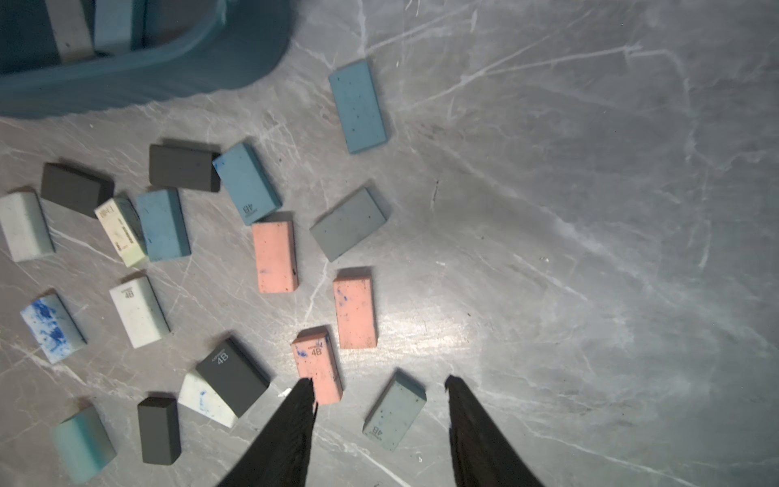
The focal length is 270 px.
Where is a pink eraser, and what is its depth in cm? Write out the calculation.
Location: (317, 364)
Opposite edges: (297, 371), (336, 362)
Span in the image = √((336 − 297)² + (371 − 362)²) = 40 px
True span ≈ 2.7 cm
Depth = focal length × true span / span in the image = 270 × 2.7 / 40 = 18.2 cm
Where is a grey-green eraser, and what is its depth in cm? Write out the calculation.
Location: (395, 415)
Opposite edges: (377, 399), (413, 421)
Span in the image = √((413 − 377)² + (421 − 399)²) = 42 px
True span ≈ 2.9 cm
Depth = focal length × true span / span in the image = 270 × 2.9 / 42 = 18.6 cm
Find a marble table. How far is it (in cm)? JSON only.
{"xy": [590, 211], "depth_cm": 16.7}
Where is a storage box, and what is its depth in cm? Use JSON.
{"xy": [147, 80], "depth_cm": 13.8}
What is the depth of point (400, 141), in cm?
17.4
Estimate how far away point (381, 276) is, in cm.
18.5
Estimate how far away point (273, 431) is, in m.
0.070
